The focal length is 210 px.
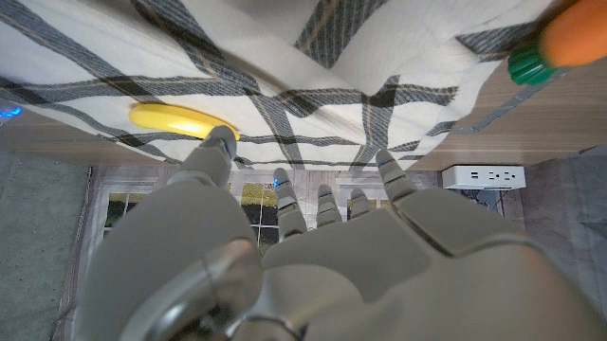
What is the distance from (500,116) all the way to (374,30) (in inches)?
10.00

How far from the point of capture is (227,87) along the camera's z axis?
0.252 m

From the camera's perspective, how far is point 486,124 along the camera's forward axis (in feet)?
1.006

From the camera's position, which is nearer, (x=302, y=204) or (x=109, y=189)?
(x=302, y=204)

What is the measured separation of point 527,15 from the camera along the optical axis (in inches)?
5.62

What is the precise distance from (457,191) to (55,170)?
53.12 inches

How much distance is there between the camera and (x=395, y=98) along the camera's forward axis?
0.247 meters

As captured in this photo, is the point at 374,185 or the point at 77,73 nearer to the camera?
the point at 77,73

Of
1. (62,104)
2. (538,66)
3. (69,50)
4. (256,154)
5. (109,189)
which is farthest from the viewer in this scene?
(109,189)

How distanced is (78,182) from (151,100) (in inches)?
34.77

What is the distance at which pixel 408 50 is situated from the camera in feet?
0.528

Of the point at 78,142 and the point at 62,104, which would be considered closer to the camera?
the point at 62,104

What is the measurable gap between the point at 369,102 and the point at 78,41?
30.2 cm

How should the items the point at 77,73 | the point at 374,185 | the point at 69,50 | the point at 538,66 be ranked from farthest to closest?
1. the point at 374,185
2. the point at 77,73
3. the point at 69,50
4. the point at 538,66

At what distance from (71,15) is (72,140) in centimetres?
53.0

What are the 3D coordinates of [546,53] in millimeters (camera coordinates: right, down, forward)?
(173, -78, 147)

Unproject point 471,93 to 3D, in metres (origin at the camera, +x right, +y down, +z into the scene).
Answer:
(0.187, -0.082, 0.228)

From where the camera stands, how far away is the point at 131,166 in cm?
80.6

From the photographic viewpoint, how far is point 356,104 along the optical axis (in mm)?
269

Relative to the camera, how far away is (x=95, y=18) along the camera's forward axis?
0.170 metres

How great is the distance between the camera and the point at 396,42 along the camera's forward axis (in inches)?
6.11

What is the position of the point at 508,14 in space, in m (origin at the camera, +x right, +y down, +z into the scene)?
(0.141, -0.100, 0.142)

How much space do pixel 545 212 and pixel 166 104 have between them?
0.804m
